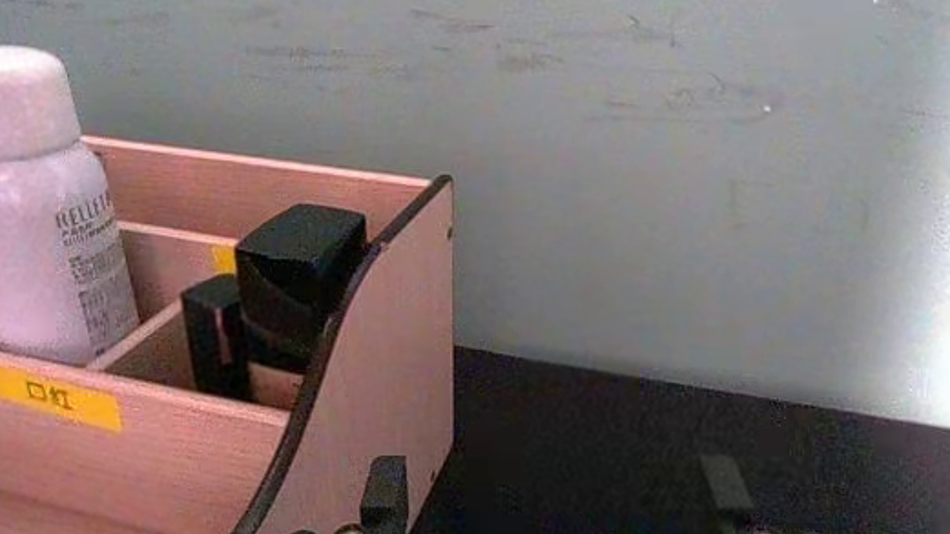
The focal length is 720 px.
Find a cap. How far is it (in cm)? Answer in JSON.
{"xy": [6, 101], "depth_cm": 20.4}
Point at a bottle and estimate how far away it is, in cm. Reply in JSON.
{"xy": [26, 195], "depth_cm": 21.4}
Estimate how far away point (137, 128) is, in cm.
42.7
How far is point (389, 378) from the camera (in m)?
0.251
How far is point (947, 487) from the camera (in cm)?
33.6
